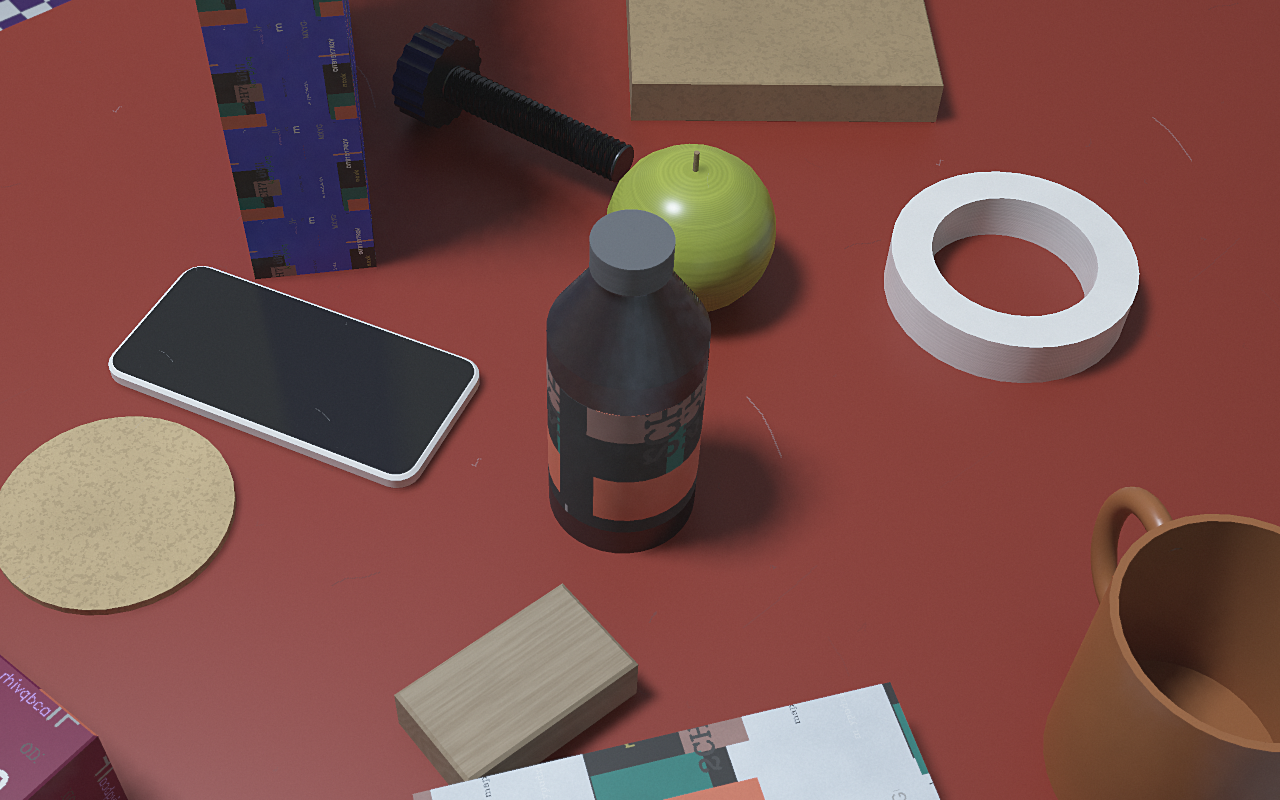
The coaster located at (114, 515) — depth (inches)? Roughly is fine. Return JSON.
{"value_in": 26}
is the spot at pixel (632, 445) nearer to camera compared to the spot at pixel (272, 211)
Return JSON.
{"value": true}
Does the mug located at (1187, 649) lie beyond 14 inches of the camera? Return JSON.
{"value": true}
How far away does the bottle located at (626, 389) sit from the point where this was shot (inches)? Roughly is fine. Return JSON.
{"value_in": 23}
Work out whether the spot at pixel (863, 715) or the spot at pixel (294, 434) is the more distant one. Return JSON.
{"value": "spot at pixel (294, 434)"}
